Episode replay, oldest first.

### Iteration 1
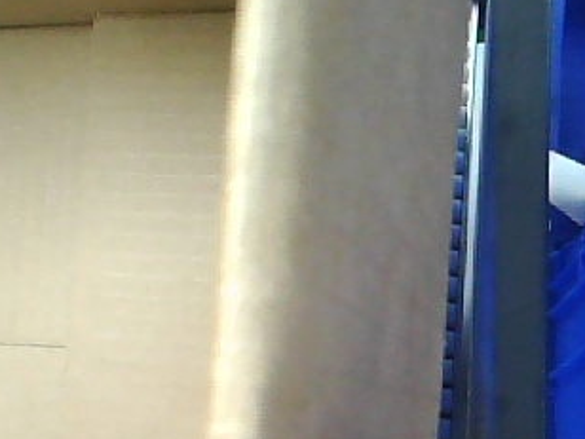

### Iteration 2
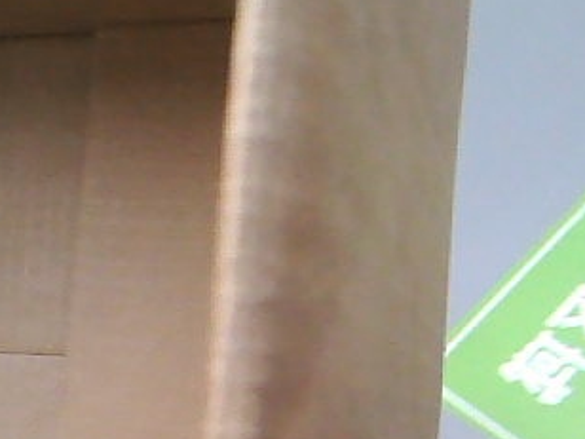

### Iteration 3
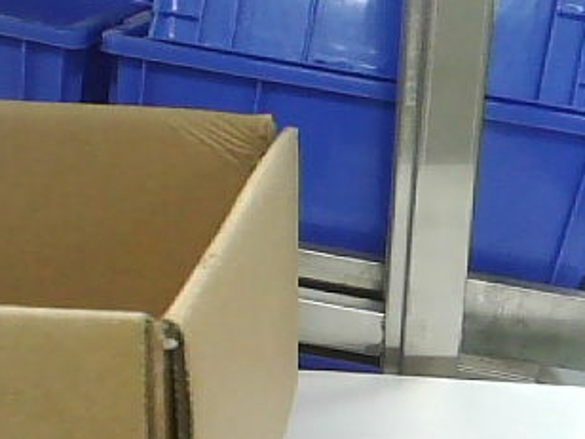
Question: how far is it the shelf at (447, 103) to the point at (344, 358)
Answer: 23.1 centimeters.

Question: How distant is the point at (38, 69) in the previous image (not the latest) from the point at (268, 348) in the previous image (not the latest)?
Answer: 31.7 centimeters.

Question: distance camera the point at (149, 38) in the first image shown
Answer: 35.5 centimeters.

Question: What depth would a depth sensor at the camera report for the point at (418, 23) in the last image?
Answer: 73.9 centimeters.

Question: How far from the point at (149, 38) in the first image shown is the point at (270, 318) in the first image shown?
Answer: 28.4 centimeters.

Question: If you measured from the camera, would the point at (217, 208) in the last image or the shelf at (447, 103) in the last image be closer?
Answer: The point at (217, 208) in the last image.

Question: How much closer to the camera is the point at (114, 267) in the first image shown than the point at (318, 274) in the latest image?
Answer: 47.7 centimeters.

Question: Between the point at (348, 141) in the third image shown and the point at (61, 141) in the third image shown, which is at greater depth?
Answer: The point at (348, 141) in the third image shown.

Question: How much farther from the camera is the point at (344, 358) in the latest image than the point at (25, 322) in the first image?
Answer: 45.4 centimeters.

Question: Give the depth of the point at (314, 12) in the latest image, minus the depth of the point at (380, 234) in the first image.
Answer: 68.3 centimeters.

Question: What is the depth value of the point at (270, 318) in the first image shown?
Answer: 8.6 centimeters.

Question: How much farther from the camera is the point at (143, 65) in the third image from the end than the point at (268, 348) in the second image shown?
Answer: 26.1 centimeters.

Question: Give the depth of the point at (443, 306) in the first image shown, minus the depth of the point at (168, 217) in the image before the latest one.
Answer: -17.7 centimeters.

